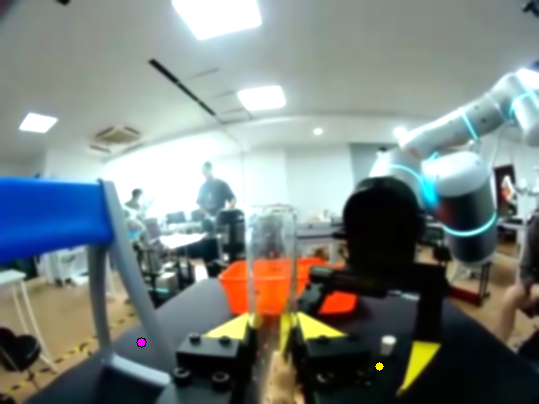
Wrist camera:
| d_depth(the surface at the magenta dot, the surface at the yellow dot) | 3.1 in |
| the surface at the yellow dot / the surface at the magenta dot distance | 15.9 in |
